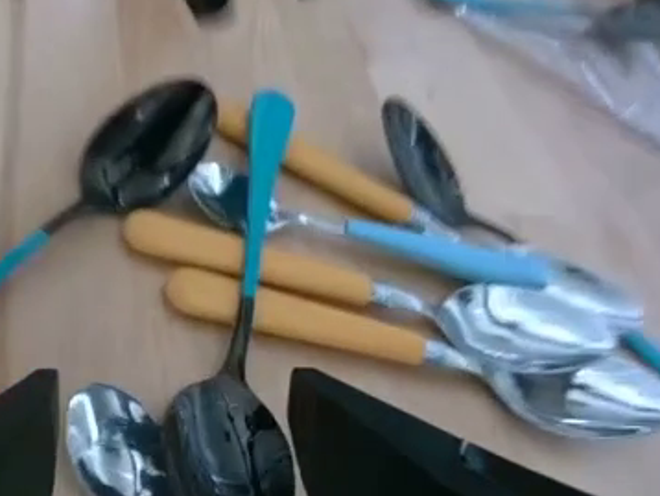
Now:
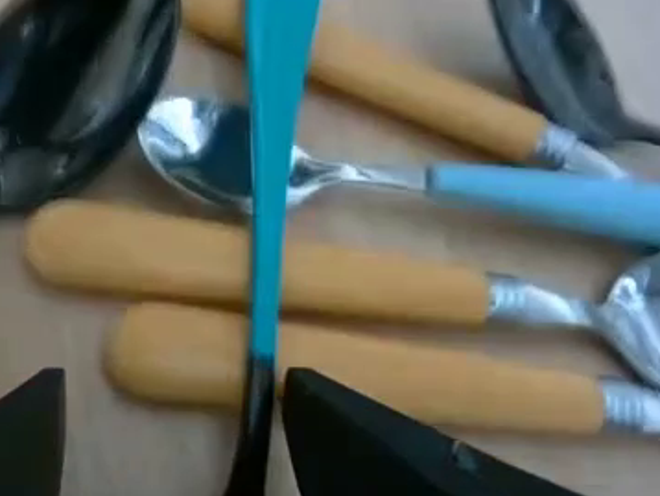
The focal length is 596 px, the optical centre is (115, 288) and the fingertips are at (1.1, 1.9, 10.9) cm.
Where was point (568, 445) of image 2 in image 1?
[408, 372]
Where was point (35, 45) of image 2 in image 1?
[141, 125]
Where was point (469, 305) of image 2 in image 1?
[361, 293]
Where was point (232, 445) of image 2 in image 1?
[228, 341]
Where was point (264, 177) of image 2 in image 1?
[254, 213]
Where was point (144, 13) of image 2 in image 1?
[201, 117]
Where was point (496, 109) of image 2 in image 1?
[387, 195]
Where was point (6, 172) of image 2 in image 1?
[117, 189]
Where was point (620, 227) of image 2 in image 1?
[454, 269]
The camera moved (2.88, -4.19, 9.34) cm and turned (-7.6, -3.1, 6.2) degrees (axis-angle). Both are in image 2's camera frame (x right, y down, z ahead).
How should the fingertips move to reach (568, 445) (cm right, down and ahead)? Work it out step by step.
In image 1: (408, 372)
Lens distortion: small
With the camera's turn undone = (408, 372) rotated by (7.6, 3.1, -6.2) degrees = (450, 259)
Disparity in y = 259 - 445 = -186 px
Pixels from centre = 259 - 288 = -29 px
Depth = (focal length * move down - pixels from centre * move ahead) / disparity = (596 * (-4.19) - (-29) * 9.34) / (-186) = (-2497.24 - (-270.86)) / (-186) = -2226.38 / (-186) = 12.0 cm
Right of the camera ≈ 9.3 cm
Down from the camera ≈ 3.2 cm
From the fingertips = (right, down, depth) - fingertips = (9.3, 3.2, 12.0) - (1.1, 1.9, 10.9) = (8.2, 1.3, 1.1) cm
Between the fingers? no
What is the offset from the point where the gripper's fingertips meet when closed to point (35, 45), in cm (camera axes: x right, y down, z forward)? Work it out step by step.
In image 1: (141, 125)
Lens distortion: small
With the camera's turn undone = (141, 125) rotated by (7.6, 3.1, -6.2) degrees = (152, 32)
Disparity in x = 152 - 35 = 117 px
Pixels from centre = 152 - 115 = 37 px
Depth = (focal length * move right - pixels from centre * move ahead) / disparity = (596 * 2.88 - 37 * 9.34) / 117 = (1716.48 - 345.58) / 117 = 1370.9 / 117 = 11.7 cm
Right of the camera = (x - centre x) * depth / focal length = (35 - 115) * 11.7 / 596 = -1.6 cm
Down from the camera = (y - centre y) * depth / focal length = (45 - 288) * 11.7 / 596 = -4.8 cm
From the fingertips = (right, down, depth) - fingertips = (-1.6, -4.8, 11.7) - (1.1, 1.9, 10.9) = (-2.7, -6.7, 0.8) cm
Between the fingers? no
